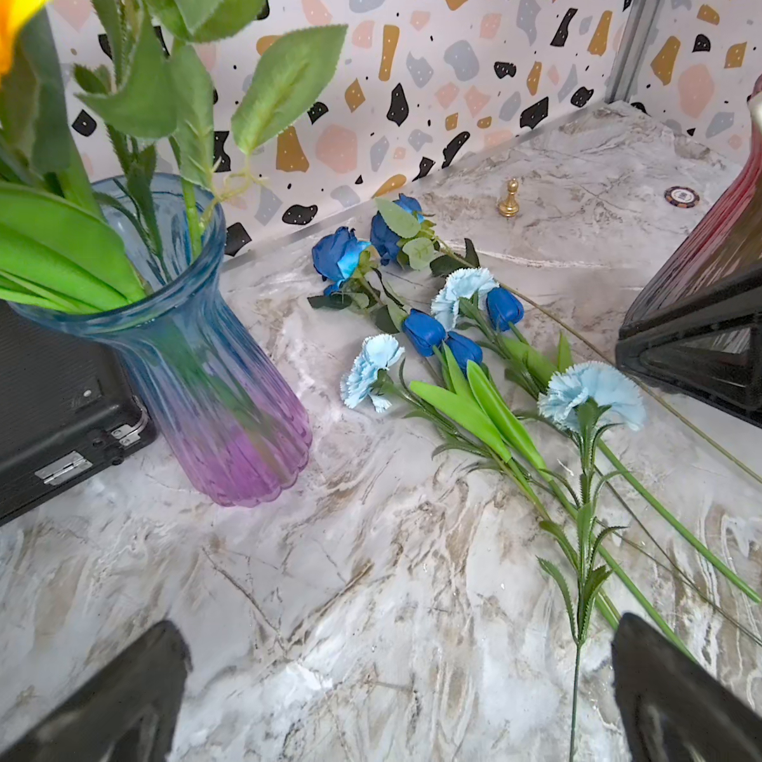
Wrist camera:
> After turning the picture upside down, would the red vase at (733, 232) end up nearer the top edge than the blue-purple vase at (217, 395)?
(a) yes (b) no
b
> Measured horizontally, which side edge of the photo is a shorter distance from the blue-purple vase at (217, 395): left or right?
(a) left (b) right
a
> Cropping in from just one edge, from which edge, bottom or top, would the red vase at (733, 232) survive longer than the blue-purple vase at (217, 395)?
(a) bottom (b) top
a
